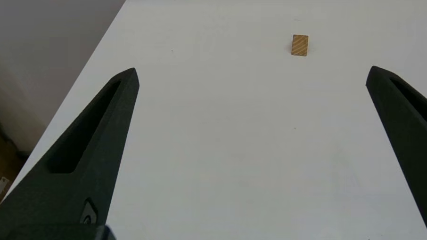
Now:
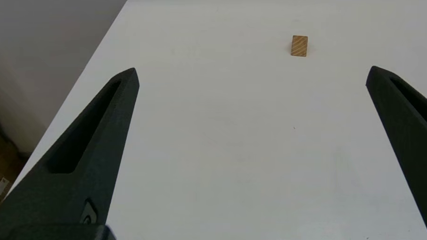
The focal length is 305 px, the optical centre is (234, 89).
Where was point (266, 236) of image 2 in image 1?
[266, 237]
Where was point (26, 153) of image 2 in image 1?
[25, 152]
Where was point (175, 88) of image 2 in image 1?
[175, 88]
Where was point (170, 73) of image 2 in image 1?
[170, 72]
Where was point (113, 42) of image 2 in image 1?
[112, 41]
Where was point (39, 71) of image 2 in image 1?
[39, 70]
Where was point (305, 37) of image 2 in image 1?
[305, 37]
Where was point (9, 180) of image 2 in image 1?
[8, 179]
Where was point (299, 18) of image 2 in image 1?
[300, 17]
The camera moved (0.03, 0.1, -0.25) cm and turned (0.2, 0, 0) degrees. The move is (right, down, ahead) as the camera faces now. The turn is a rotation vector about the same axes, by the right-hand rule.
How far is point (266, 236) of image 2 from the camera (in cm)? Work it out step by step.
Same point in image 1: (266, 237)
Lens distortion: small
With the camera's turn undone = (266, 237) rotated by (-0.2, 0, 0) degrees = (266, 238)
Shift in y = 238 - 236 = 2 px, too small to triangulate
Depth by eye ≈ 28.4 cm
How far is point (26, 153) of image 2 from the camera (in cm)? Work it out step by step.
Same point in image 1: (25, 152)
Lens distortion: small
With the camera's turn undone = (25, 152) rotated by (-0.2, 0, 0) degrees = (25, 153)
Shift in x = 25 - 26 = -1 px, too small to triangulate
Depth by eye ≈ 119.7 cm
